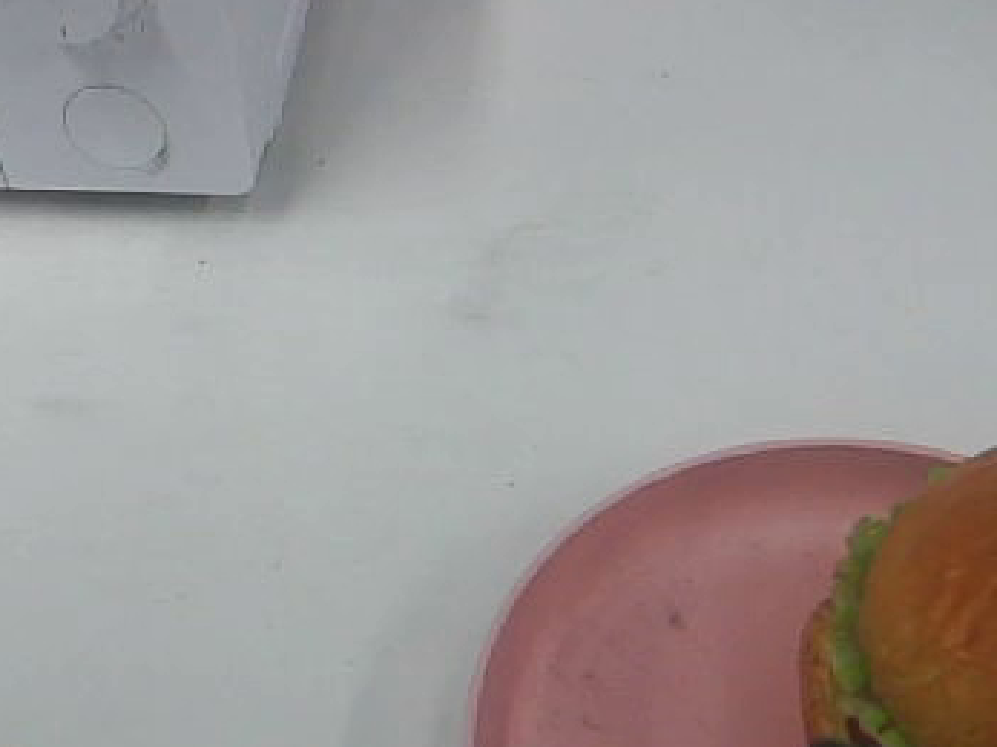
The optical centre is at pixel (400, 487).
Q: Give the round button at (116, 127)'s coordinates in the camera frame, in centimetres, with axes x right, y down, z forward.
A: (-9.9, -12.5, 50.6)
